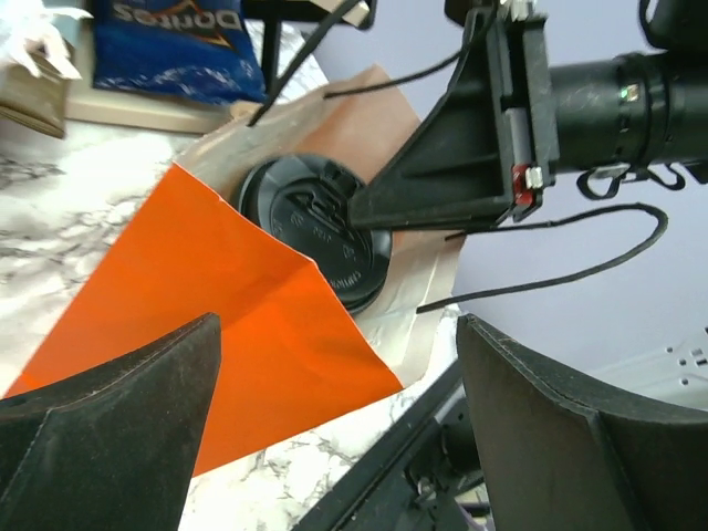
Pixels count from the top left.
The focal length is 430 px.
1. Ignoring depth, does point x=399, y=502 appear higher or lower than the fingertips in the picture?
Lower
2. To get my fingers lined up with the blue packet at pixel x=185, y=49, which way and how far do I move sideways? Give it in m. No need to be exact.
Left by 0.18 meters
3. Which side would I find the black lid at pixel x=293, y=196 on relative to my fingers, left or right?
Left
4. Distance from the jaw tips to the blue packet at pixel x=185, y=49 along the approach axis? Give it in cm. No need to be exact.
40 centimeters
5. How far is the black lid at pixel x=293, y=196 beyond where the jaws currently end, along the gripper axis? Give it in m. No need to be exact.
0.08 meters
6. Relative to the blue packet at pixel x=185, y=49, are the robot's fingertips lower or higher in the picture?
Lower
